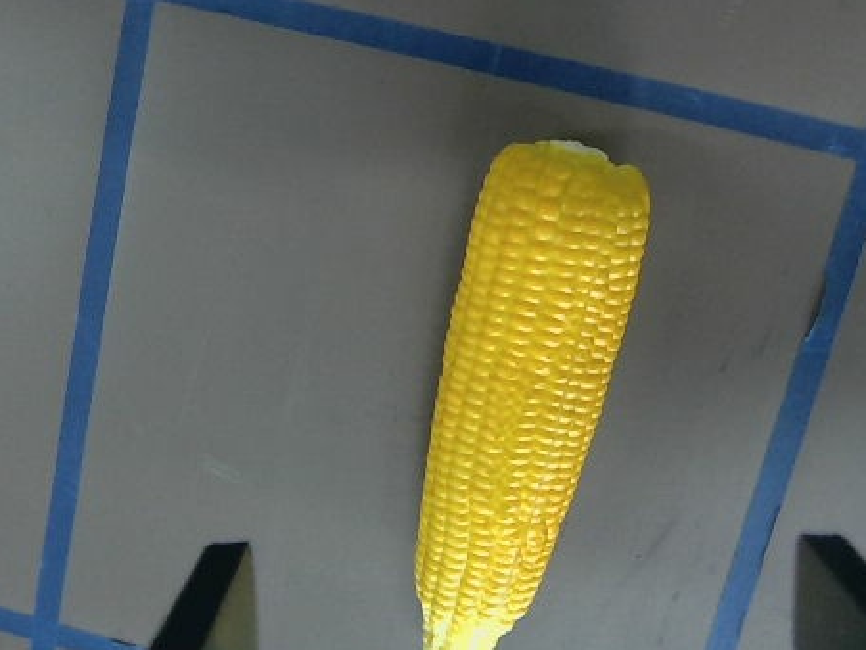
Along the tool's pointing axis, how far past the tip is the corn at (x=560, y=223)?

3.3in

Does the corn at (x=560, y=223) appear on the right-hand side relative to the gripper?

yes

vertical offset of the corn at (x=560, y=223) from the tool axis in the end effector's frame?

2.1in up

